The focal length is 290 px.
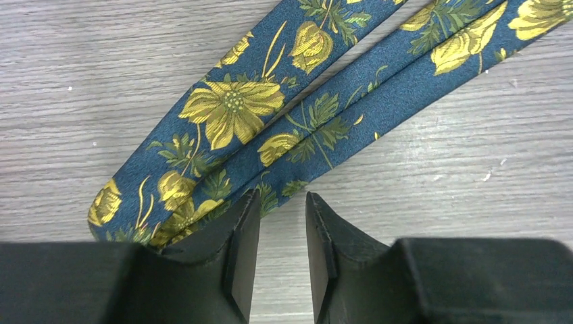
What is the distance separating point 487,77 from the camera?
0.466ft

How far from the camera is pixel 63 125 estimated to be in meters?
0.155

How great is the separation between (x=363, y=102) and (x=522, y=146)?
0.089 metres

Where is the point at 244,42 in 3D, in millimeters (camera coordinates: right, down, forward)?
(-19, -55, 132)

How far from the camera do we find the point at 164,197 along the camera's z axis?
0.139 meters

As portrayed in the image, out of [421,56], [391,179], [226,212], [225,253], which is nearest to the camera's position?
[225,253]

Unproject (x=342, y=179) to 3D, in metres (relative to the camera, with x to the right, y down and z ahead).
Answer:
(0.031, 0.008, 0.160)

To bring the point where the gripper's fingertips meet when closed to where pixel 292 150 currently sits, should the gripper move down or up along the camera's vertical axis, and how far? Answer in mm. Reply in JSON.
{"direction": "up", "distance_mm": 25}

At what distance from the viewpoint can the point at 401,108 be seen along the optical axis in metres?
0.141

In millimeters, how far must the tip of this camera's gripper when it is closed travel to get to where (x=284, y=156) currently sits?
22

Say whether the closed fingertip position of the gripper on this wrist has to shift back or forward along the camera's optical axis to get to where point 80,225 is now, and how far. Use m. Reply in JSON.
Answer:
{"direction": "forward", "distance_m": 0.024}

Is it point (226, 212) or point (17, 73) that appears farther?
point (17, 73)

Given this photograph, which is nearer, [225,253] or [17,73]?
[225,253]

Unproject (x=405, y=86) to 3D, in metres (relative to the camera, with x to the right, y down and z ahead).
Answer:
(0.057, -0.037, 0.139)

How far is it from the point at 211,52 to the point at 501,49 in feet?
0.442

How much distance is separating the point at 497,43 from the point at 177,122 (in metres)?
0.151

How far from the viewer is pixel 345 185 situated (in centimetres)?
16.1

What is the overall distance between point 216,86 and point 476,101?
128 millimetres

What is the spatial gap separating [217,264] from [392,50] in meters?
0.123

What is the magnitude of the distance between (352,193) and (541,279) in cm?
13.1

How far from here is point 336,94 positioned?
14.1 centimetres

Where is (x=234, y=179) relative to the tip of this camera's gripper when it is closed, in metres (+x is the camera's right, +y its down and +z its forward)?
(-0.024, -0.010, 0.001)

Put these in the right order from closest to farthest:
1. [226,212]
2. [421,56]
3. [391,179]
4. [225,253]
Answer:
1. [225,253]
2. [226,212]
3. [421,56]
4. [391,179]

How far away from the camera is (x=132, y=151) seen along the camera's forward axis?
0.520 feet

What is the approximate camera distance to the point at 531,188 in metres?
0.158

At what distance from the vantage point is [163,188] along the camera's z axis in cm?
13.9

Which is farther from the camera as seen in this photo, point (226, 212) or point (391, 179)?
point (391, 179)
